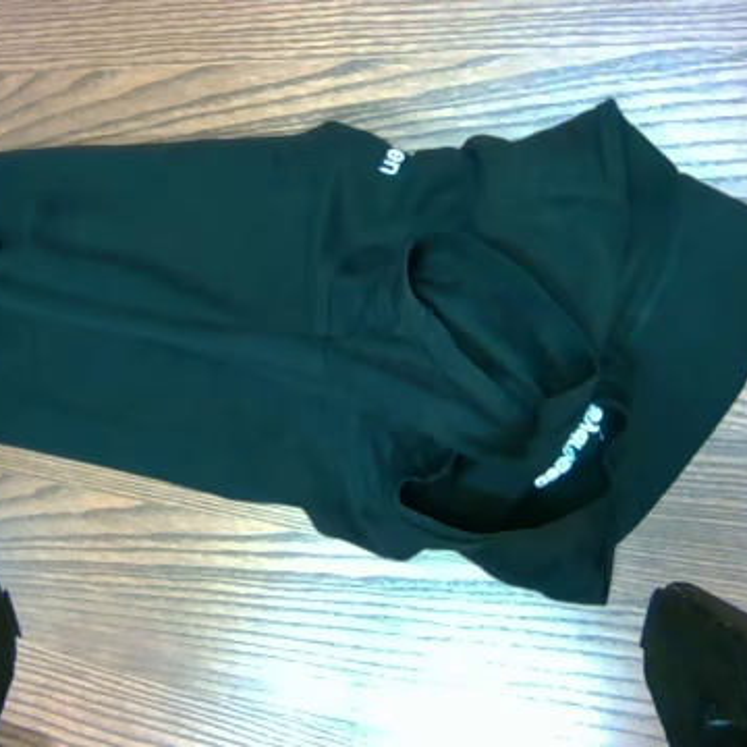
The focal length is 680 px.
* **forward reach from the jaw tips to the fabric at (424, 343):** 27.4cm.
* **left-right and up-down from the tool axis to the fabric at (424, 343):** 5.1cm to the right, then 7.0cm down.
